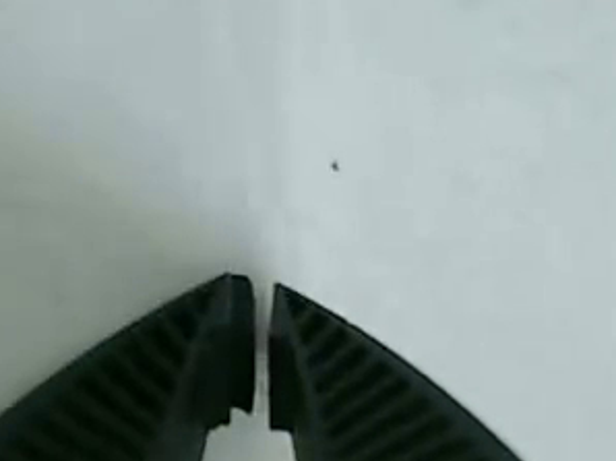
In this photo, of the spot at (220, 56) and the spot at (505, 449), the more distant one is the spot at (220, 56).
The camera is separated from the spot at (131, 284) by 0.13 meters.
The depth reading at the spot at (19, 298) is 0.13 meters.
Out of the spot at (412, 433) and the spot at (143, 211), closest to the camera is the spot at (412, 433).
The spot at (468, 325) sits 0.14 meters from the camera.
